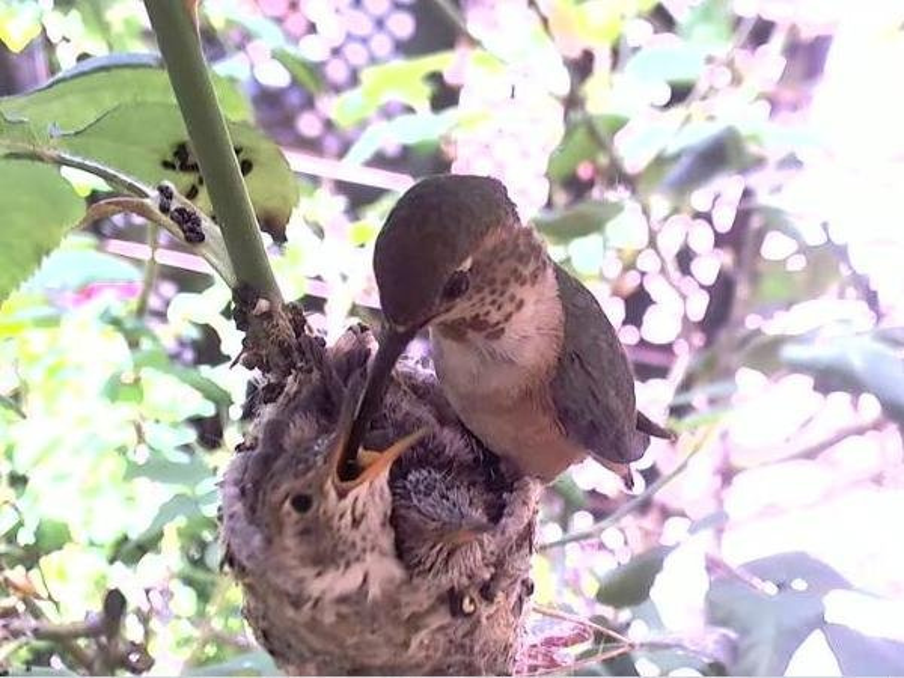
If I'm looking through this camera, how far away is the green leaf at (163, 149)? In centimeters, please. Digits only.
21.8
